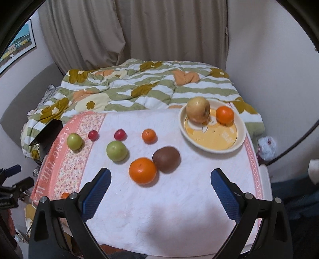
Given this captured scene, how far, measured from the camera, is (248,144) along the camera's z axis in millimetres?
283

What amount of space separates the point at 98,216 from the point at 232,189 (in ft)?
0.923

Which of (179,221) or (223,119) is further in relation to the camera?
(223,119)

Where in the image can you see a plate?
(213, 148)

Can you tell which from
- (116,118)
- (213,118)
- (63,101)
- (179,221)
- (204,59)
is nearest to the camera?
(179,221)

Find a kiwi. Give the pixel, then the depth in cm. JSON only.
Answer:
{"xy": [166, 159], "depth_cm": 25.5}

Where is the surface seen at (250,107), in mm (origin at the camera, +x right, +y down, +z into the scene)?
(469, -150, 494)

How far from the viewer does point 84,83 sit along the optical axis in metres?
0.872

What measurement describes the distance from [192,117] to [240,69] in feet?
3.240

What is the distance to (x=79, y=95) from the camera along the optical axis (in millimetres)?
813

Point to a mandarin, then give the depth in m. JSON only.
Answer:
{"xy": [224, 115], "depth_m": 0.312}

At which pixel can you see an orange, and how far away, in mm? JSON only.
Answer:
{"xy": [142, 170], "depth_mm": 233}

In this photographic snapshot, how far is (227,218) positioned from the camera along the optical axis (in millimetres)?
191

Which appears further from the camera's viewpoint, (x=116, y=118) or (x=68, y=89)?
(x=68, y=89)

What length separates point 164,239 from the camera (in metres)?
0.181

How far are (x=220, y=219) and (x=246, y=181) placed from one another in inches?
4.44

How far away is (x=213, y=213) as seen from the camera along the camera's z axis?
204 millimetres

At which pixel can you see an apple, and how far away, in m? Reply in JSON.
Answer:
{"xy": [198, 109], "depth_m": 0.298}

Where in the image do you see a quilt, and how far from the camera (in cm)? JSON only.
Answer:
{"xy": [139, 88], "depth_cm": 78.6}

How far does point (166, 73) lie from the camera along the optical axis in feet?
3.055

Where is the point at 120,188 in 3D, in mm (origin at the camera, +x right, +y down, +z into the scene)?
(-92, 121, 256)

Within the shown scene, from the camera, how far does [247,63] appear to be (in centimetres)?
67.7

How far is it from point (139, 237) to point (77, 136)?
322 millimetres
